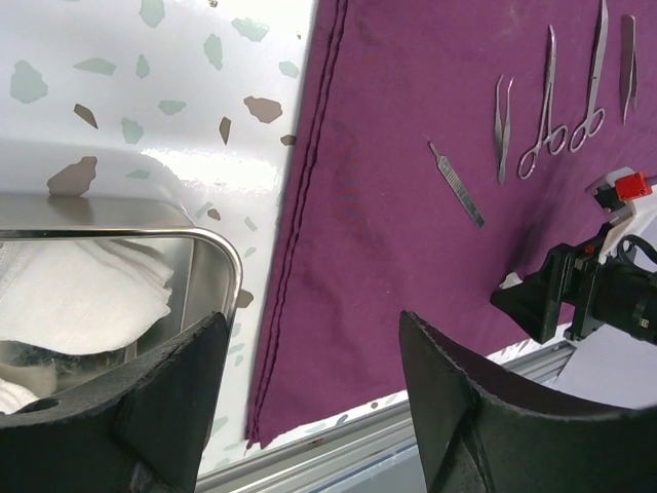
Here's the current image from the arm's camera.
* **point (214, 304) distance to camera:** 198 millimetres
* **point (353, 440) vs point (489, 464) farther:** Point (353, 440)
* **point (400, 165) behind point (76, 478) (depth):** 204 millimetres
